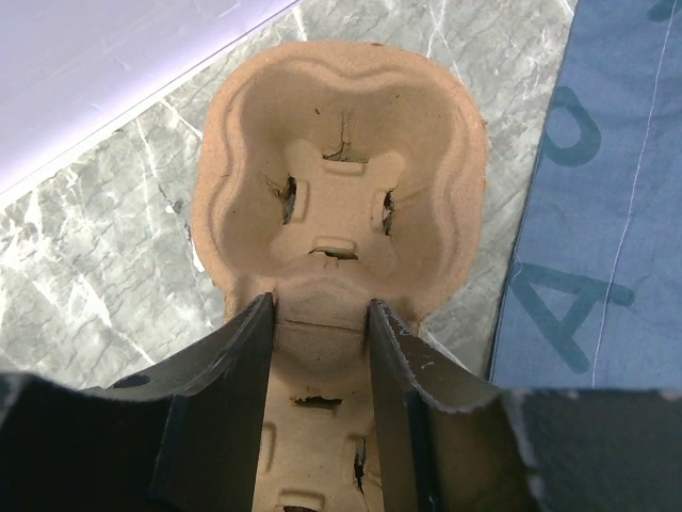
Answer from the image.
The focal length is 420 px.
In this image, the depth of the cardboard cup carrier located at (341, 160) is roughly 0.199 m.
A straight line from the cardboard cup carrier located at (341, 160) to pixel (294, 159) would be 0.023 m long.
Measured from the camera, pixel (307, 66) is 0.159 m away.
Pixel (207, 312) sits 0.215 m from the camera.
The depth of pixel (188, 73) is 0.235 m.
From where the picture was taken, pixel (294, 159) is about 0.192 m away.
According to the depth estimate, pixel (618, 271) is 0.206 m from the camera.
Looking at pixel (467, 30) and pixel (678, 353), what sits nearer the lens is pixel (678, 353).
